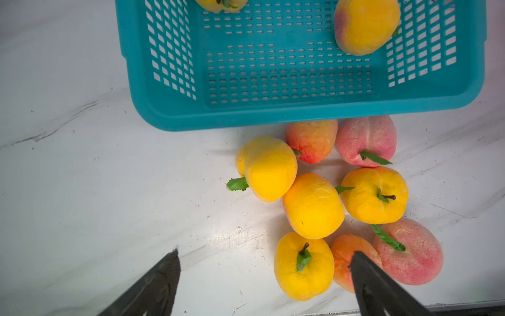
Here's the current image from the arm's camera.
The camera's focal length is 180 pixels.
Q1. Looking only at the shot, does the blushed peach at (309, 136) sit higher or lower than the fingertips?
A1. higher

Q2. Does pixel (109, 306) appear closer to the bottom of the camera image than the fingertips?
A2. yes

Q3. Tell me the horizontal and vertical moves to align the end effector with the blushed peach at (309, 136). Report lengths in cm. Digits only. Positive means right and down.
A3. 5.9, -1.6

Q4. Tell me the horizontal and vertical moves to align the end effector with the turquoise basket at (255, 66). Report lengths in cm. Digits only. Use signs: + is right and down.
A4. -0.6, -8.3

